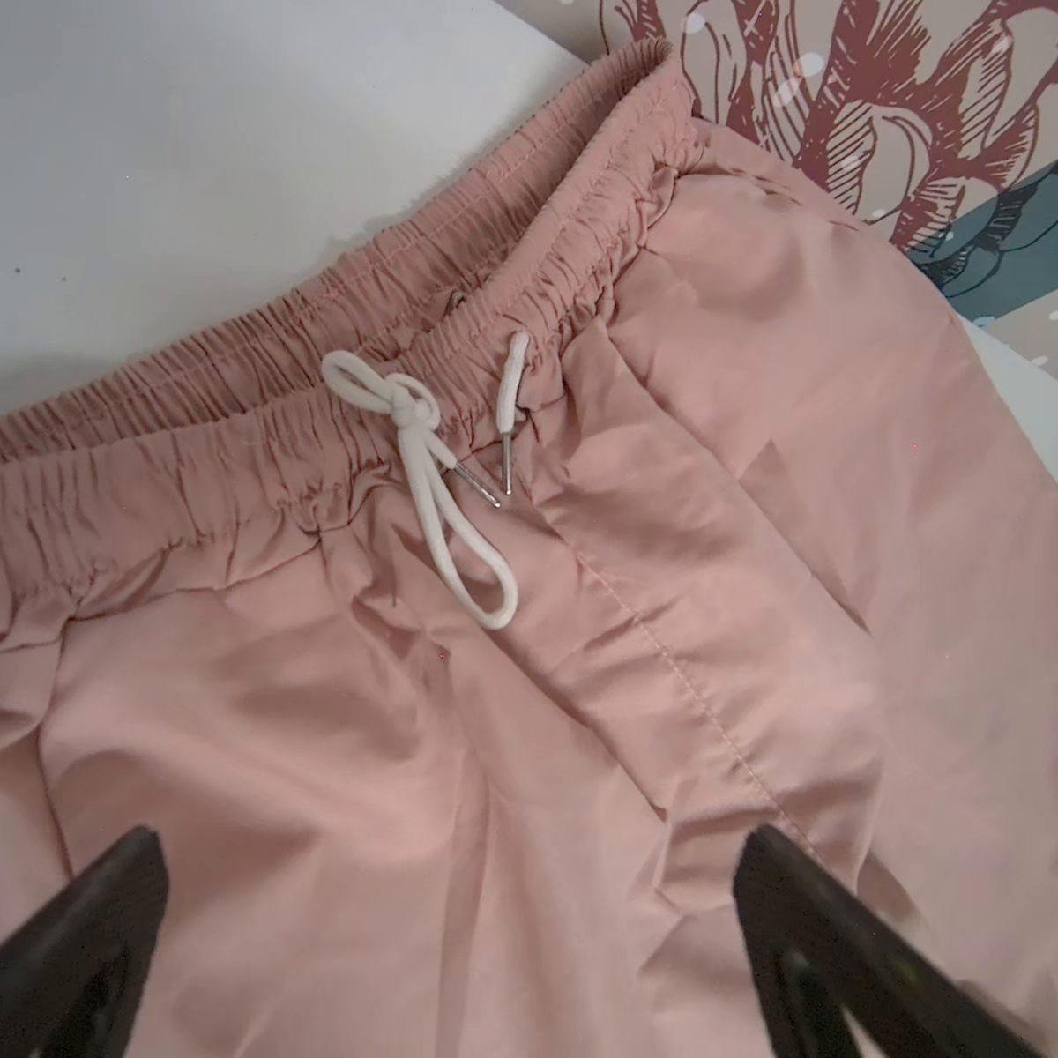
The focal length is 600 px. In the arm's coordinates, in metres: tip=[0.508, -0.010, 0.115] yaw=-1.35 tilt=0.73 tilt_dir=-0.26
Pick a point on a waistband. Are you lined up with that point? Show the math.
Waistband: at (246, 430)
Where the gripper would land, going straight down: (331, 756)
Offset right in the picture ≈ -0.027 m
Offset up in the picture ≈ 0.087 m
Picture right, in the arm's axes = (cos(yaw), sin(yaw)) = (cos(-1.35), sin(-1.35)) = (0.219, -0.976)
Picture up, in the arm's axes = (-sin(yaw), cos(yaw)) = (0.976, 0.219)
Move = offset right · picture right + offset up · picture up = -0.027 · (0.219, -0.976) + 0.087 · (0.976, 0.219) = (0.079, 0.045) m
Target = tip + move = (0.508, -0.010) + (0.079, 0.045) = (0.587, 0.035) m
Distance to move = √(0.079² + 0.045²) = 0.091 m
Lined up (within 0.02 m)? 0.091 ≥ 0.02, so no
